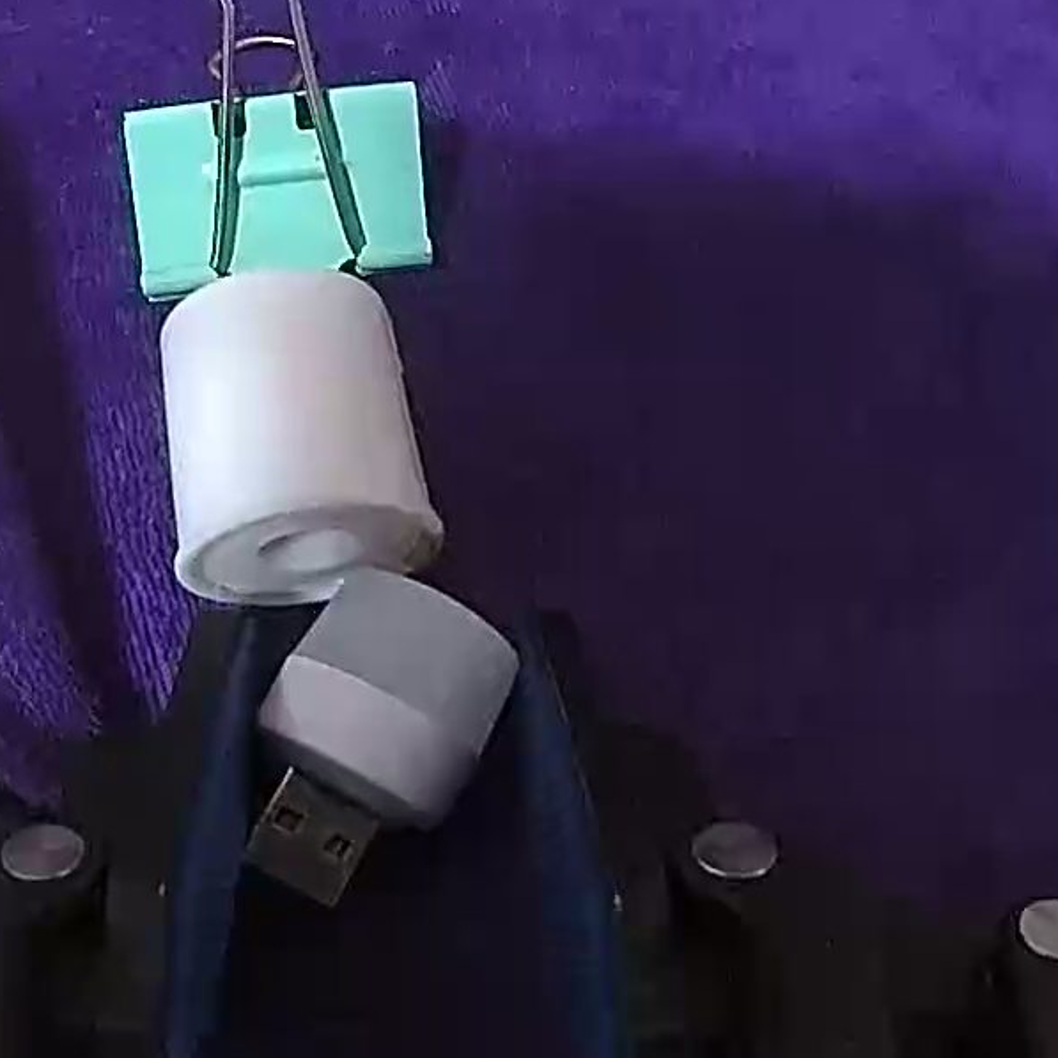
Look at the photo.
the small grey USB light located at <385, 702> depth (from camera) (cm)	10.5
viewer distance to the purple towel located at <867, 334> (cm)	15.3
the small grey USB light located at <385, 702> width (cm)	2.2
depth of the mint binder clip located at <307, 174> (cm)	14.9
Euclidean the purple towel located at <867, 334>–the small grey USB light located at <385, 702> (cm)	9.5
